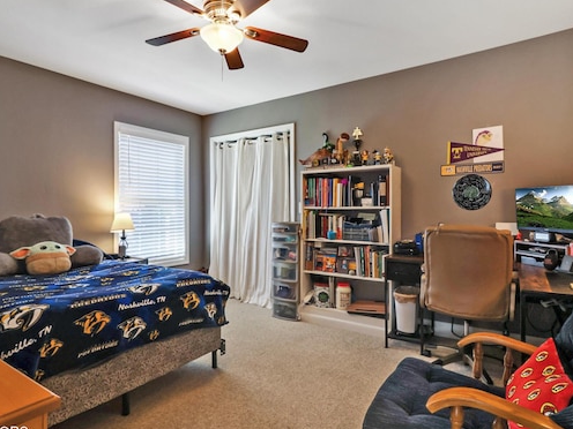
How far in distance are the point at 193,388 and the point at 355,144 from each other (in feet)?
8.99

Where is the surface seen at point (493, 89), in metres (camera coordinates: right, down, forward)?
(1.81, -1.09, 2.98)

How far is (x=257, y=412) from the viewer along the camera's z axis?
2089 millimetres

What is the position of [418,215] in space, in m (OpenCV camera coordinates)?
(1.29, 0.00, 3.38)

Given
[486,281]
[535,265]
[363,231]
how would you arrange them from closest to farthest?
[486,281] → [535,265] → [363,231]

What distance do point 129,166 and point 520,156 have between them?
4087 millimetres

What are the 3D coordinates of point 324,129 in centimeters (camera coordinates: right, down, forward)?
(44, -98, 399)

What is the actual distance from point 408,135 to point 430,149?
264mm

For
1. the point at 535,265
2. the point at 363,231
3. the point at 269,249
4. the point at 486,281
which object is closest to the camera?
the point at 486,281

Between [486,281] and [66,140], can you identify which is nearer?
[486,281]

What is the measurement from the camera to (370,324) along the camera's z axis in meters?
3.39

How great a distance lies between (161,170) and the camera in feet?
15.1

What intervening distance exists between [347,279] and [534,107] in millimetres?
2343

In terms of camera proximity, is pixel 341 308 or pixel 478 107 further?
pixel 341 308

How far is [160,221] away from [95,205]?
860mm

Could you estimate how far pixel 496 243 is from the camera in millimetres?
2203

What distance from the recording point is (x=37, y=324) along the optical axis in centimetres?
171

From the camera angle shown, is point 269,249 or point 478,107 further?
point 269,249

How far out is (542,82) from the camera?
2781 mm

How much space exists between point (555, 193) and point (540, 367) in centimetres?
189

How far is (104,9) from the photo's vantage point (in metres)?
2.43

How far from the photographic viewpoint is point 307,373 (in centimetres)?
258

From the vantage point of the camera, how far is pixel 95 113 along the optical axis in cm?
390
